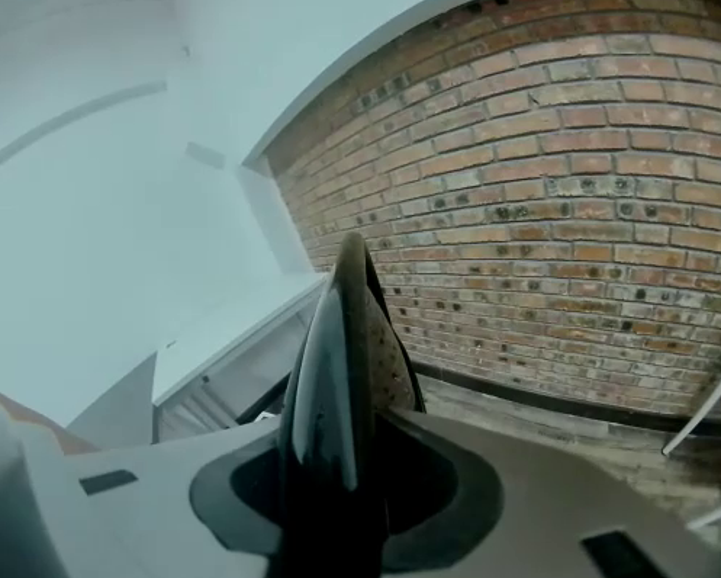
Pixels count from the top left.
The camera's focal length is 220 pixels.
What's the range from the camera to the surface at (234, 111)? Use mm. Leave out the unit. 793
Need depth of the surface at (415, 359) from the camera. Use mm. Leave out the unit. 1154
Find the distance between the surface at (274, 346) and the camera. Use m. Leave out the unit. 1.298
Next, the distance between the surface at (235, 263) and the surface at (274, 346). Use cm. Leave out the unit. 57.0
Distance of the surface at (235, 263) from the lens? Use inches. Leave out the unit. 41.7
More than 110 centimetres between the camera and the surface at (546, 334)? No
